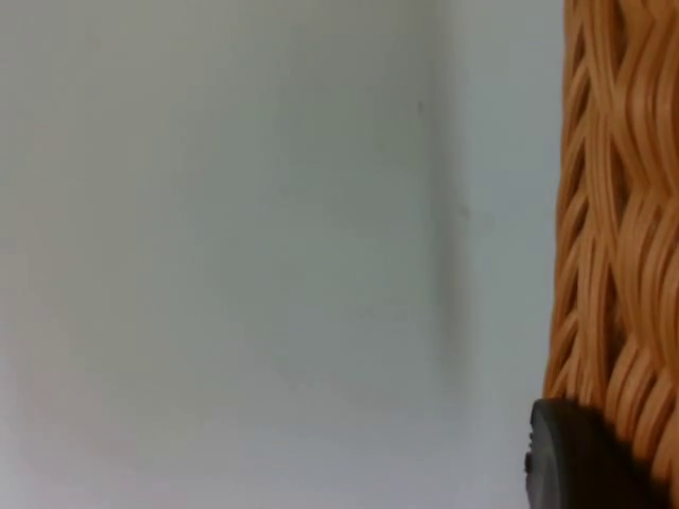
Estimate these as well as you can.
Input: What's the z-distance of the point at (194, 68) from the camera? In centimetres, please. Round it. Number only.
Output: 30
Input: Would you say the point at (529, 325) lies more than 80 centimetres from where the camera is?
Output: No
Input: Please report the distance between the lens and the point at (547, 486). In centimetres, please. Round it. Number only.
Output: 11
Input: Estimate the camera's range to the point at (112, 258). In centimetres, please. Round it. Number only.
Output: 29
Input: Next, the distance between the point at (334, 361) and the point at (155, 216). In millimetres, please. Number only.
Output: 111
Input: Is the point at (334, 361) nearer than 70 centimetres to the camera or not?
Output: Yes
